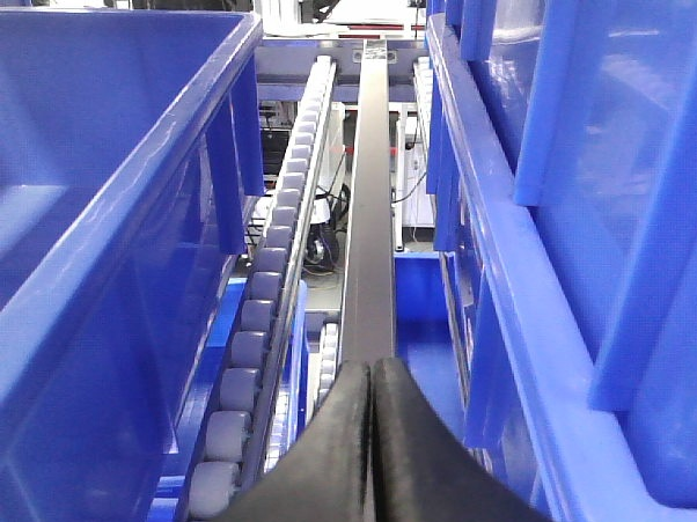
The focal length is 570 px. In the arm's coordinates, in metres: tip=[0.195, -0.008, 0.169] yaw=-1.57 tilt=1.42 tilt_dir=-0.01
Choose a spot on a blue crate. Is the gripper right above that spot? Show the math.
Blue crate: pixel (587, 230)
Going straight down, the gripper lands at: (368, 460)
Error right in the picture: about 0.065 m
Error up in the picture: about 0.064 m
Picture right, in the arm's axes = (cos(yaw), sin(yaw)) = (cos(-1.57), sin(-1.57)) = (0.001, -1.000)
Picture up, in the arm's axes = (-sin(yaw), cos(yaw)) = (1.000, 0.001)
Move = error right * picture right + error up * picture up = 0.065 * (0.001, -1.000) + 0.064 * (1.000, 0.001) = (0.064, -0.065) m
Goal = tip + move = (0.195, -0.008) + (0.064, -0.065) = (0.259, -0.073) m
Length of the move = sqrt(0.064^2 + (-0.065)^2) = 0.091 m
Lined up (within 0.02 m)? 0.091 >= 0.02, so no
